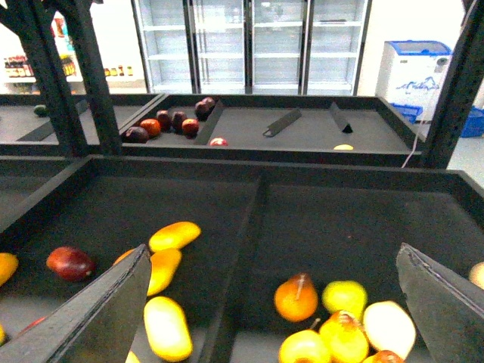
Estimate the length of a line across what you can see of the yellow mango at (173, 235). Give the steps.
True size ≈ 6.3 cm
Edge pixels: (170, 224), (178, 248)
Size in pixels = sqrt((178 - 170)^2 + (248 - 224)^2) = 25 px
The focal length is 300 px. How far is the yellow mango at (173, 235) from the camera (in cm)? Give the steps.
Depth = focal length * true size / size in pixels = 300 * 6.3 / 25 = 75.6 cm
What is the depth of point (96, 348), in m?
0.07
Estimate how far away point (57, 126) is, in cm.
98.0
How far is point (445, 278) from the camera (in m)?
0.08
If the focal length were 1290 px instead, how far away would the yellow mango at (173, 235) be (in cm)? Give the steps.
Depth = focal length * true size / size in pixels = 1290 * 6.3 / 25 = 325.1 cm
